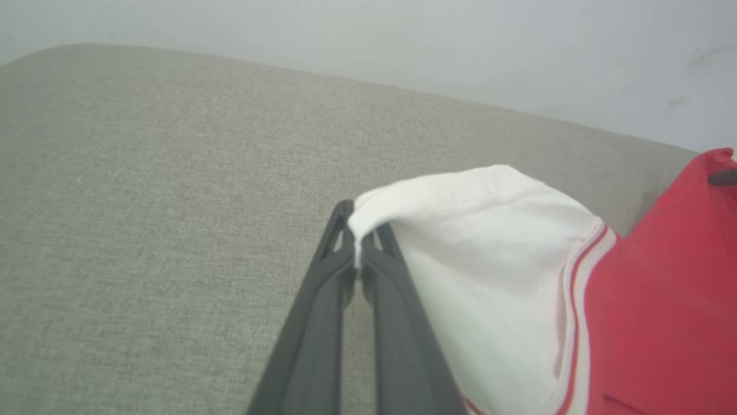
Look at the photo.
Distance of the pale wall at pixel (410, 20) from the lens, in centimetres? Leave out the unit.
52.8
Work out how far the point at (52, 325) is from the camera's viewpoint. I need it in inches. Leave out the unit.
6.1
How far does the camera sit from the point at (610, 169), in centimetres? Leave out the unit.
35.7
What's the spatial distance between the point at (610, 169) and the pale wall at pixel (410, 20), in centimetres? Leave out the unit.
38.6
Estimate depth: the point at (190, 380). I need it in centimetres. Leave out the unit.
15.4
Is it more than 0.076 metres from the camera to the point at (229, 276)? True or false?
true
